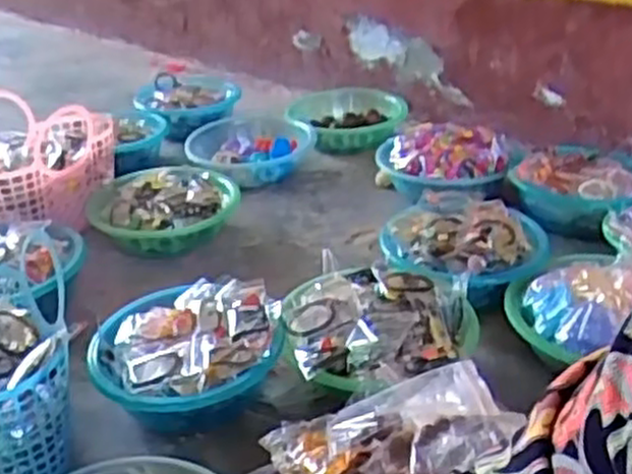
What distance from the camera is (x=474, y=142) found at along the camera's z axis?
1357 mm

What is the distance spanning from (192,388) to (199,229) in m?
0.426

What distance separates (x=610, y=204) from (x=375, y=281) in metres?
0.421

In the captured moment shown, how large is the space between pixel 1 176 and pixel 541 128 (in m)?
0.940

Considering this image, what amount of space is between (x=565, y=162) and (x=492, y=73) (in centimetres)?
31.0

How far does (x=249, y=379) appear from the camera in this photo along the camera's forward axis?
898 mm

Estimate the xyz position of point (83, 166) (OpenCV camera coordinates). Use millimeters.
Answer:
(-382, -116, 1337)

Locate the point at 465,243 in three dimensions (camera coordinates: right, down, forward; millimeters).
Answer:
(195, 9, 1063)

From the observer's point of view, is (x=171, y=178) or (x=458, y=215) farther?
(x=171, y=178)

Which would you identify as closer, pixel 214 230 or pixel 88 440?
pixel 88 440

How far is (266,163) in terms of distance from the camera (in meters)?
1.481

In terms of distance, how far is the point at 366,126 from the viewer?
159.0 centimetres

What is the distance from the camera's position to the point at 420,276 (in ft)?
3.355

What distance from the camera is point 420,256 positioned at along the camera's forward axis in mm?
1094

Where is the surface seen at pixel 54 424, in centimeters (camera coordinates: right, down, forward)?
(-27.0, 19.4, 83.8)

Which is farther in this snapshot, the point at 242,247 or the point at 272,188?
the point at 272,188

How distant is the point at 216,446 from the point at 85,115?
0.767 meters

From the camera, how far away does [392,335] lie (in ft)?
3.048

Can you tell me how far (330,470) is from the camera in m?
0.757

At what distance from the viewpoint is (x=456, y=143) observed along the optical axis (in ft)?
4.454

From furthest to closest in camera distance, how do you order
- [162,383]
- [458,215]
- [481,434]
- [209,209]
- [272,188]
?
[272,188] > [209,209] > [458,215] > [162,383] > [481,434]

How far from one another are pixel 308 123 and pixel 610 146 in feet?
1.962

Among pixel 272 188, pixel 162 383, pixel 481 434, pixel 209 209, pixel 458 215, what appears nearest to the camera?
pixel 481 434
